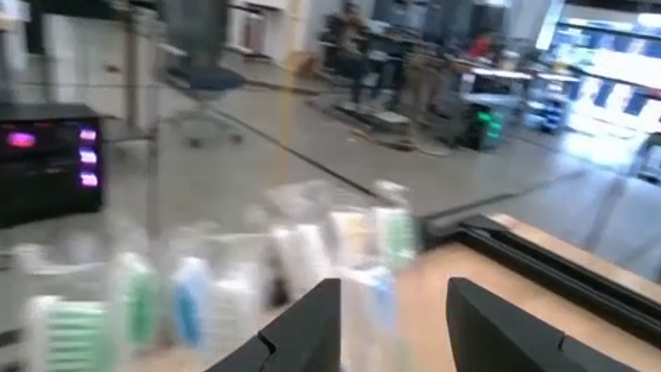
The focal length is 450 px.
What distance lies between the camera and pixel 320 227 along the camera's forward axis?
0.203 meters

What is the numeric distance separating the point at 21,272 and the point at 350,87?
3738 millimetres

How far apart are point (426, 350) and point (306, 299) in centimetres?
34.4

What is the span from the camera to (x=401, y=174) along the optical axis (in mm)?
3564

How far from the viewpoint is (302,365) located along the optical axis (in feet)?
0.208

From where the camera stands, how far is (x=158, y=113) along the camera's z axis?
356.8 centimetres

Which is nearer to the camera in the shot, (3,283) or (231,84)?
(3,283)

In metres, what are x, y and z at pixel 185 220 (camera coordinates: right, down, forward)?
(-0.733, 0.175, 2.315)

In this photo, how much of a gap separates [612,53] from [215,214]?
4600mm

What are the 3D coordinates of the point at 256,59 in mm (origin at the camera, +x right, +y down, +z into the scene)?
(-893, -1529, 5643)

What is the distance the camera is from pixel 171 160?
3.057 meters

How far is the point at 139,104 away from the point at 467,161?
9.313 feet

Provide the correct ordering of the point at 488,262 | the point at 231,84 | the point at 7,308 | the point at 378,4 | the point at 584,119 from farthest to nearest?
the point at 584,119 > the point at 378,4 > the point at 231,84 > the point at 7,308 > the point at 488,262

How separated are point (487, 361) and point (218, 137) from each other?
369.0cm

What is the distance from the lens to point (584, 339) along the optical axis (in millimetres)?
450

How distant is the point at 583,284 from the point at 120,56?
3111 mm

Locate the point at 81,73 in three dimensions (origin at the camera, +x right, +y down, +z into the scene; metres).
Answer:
(-1.535, -0.692, 2.897)

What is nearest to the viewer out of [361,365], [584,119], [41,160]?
[361,365]

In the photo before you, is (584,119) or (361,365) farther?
(584,119)

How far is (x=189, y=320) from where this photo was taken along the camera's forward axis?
5.64 inches

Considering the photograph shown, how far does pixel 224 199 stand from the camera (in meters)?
2.627

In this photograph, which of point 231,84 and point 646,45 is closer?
point 231,84

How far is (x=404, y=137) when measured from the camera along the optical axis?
4.528 meters
